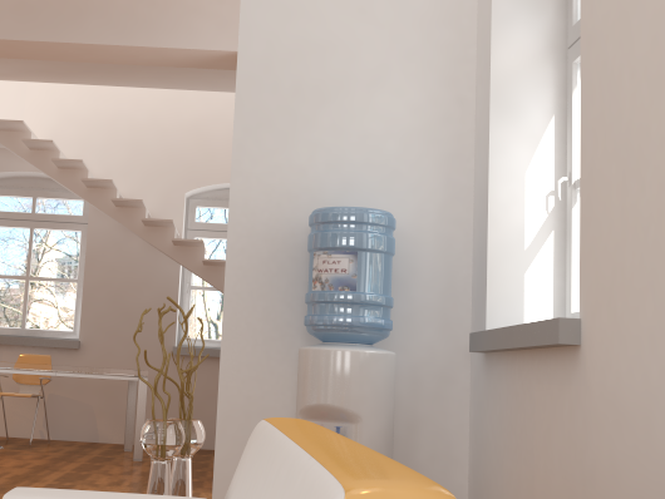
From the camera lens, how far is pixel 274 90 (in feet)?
17.0

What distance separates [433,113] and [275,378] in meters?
1.43

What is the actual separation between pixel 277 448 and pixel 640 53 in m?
1.59

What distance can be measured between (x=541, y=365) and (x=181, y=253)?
7.17 m

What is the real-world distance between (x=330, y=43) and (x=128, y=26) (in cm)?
286

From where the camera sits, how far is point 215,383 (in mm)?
11334

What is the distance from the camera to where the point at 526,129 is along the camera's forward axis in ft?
16.2

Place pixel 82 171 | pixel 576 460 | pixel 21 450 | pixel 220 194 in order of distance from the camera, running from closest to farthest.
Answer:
pixel 576 460 → pixel 21 450 → pixel 82 171 → pixel 220 194

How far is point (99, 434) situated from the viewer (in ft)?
36.7

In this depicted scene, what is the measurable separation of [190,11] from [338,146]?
2.97m

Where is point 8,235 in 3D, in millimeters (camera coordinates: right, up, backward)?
(-3981, 167, -13380)

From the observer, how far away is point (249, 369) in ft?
16.5

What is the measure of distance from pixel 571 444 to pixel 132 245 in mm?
8344

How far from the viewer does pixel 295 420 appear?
9.31 ft

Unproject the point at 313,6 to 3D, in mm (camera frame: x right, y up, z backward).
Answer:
(-90, 1151, -5241)

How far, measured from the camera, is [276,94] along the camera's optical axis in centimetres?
518

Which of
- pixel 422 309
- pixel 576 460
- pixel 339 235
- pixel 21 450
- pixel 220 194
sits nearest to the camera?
pixel 576 460

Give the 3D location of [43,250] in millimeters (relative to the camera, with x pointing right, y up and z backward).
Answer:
(-3541, -16, -13399)

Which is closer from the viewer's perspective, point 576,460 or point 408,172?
point 576,460

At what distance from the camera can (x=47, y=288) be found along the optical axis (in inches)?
526

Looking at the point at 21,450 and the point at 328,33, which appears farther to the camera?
the point at 21,450

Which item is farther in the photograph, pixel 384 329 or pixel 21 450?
pixel 21 450

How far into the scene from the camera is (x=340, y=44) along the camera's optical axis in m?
5.23
